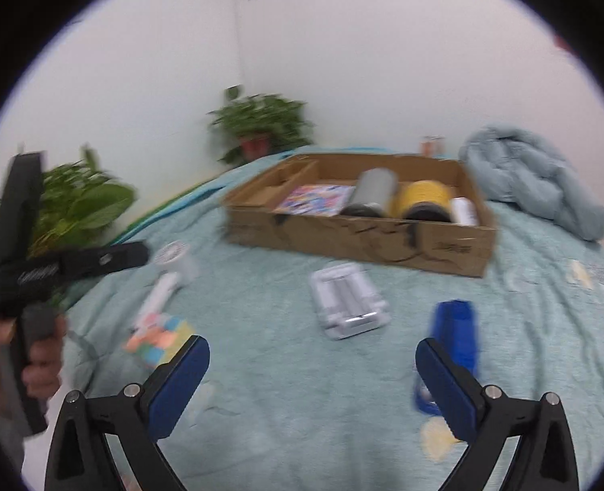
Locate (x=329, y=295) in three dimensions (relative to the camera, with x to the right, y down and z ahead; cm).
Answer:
(3.0, 5.4, 26.2)

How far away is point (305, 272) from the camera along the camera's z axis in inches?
12.66

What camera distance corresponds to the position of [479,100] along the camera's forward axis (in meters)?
0.640

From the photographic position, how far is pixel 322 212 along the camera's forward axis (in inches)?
15.08

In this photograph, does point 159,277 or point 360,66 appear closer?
point 159,277

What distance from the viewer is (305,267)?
331mm

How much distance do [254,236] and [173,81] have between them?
32.40 inches

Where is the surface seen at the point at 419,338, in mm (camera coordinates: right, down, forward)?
(113, 89, 207)

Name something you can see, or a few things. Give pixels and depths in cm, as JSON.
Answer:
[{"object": "stand", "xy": [348, 300], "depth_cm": 24.4}, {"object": "cube", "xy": [159, 340], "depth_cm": 18.1}, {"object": "stapler", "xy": [454, 340], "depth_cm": 15.6}]

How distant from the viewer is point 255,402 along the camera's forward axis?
17.7cm

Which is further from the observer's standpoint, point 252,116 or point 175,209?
point 252,116

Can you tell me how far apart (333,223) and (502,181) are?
0.426 m

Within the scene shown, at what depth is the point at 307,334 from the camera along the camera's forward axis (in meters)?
0.235

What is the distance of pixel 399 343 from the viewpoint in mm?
208

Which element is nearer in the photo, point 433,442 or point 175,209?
point 433,442

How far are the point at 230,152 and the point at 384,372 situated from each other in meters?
1.078

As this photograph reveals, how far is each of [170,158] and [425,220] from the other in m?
0.883

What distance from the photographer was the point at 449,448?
0.112m
